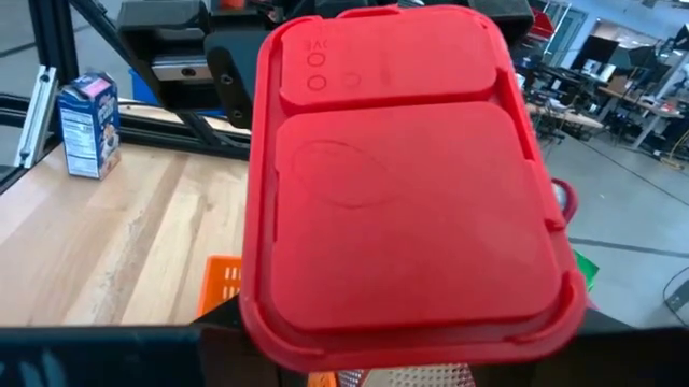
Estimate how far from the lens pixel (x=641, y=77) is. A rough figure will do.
~170 inches.
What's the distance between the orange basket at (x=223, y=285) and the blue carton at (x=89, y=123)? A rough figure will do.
~11 inches.
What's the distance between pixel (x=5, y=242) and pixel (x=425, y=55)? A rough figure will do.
~19 inches.
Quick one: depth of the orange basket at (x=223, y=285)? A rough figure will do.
~14 inches.
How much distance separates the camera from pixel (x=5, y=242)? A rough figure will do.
~14 inches.
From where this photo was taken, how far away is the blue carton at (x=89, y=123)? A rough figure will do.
~17 inches.
